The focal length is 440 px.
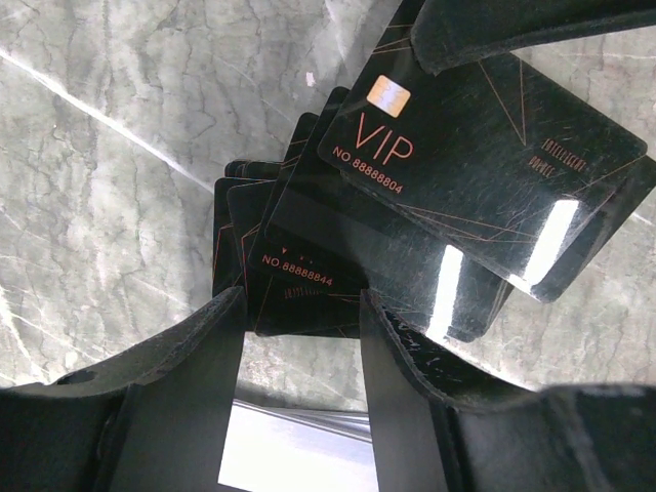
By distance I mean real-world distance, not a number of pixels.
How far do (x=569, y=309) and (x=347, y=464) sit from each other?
0.104 meters

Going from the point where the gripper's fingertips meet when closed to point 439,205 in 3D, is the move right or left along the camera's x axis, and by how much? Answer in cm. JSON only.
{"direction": "right", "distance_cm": 4.5}

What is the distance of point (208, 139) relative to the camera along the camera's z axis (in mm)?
146

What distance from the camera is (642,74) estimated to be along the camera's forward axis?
0.486 ft

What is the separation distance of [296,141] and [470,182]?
0.056 metres

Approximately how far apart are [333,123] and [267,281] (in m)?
0.056

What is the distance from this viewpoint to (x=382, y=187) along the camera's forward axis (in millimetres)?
140

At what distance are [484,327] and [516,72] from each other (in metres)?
0.086

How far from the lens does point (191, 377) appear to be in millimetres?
89

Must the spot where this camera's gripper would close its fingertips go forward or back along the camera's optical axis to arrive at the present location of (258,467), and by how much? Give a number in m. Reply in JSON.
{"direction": "forward", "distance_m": 0.021}

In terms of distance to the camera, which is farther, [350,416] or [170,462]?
[350,416]

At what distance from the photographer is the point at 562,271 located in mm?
145

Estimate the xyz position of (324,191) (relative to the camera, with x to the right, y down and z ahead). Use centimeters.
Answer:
(-0.1, -1.8, 14.3)

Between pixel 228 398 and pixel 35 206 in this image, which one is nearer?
pixel 228 398

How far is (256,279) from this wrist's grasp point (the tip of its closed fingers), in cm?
1.7

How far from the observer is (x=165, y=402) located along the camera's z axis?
7.4 centimetres

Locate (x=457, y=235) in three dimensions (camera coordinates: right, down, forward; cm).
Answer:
(4.2, -0.4, 14.5)

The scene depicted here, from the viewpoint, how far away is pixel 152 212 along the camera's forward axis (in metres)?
0.151

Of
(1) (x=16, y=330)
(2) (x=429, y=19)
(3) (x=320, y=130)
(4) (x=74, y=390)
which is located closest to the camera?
(4) (x=74, y=390)

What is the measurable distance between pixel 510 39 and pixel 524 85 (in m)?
0.026

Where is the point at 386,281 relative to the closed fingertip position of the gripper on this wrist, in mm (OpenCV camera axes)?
(30, -6, 5)

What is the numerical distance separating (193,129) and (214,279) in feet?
0.167

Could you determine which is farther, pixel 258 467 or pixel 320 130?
pixel 258 467

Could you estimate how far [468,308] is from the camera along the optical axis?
6.23 inches

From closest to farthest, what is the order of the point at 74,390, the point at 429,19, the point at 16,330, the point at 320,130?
the point at 74,390 → the point at 429,19 → the point at 320,130 → the point at 16,330

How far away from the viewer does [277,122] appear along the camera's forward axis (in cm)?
14.6

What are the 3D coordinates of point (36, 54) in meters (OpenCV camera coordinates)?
(-0.092, -0.060, 0.137)
